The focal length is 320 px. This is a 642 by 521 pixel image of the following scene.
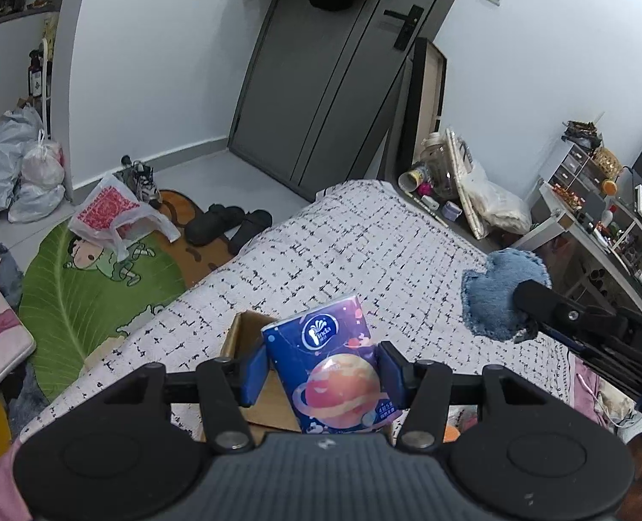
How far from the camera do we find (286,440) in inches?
2.31

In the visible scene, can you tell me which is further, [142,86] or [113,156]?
[113,156]

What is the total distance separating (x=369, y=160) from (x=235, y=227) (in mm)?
607

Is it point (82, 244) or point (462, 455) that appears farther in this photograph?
point (82, 244)

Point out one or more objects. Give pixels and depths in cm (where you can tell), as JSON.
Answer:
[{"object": "green cartoon mat", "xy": [86, 281], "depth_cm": 75.6}, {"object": "blue tissue pack", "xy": [332, 366], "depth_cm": 13.1}, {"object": "cluttered desk", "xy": [605, 217]}, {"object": "open cardboard box", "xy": [243, 333]}, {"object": "dark door", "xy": [328, 86], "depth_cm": 119.9}]

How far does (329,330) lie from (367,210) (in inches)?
21.67

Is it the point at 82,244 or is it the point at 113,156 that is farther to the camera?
the point at 113,156

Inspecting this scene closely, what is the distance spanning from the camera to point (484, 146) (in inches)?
39.62

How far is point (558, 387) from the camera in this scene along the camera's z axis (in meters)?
0.46

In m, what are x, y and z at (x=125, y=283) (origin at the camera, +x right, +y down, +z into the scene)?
(-0.579, 0.063, 0.811)

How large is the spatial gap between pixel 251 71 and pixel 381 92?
2.186 feet

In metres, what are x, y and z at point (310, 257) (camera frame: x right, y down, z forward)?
(-0.016, -0.004, 0.491)

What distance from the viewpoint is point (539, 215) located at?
907 mm

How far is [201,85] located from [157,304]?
950mm

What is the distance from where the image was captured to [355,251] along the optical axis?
54.0cm

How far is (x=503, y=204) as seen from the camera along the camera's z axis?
861 millimetres

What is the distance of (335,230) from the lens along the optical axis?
56.0cm

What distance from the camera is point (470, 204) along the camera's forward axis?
843 mm
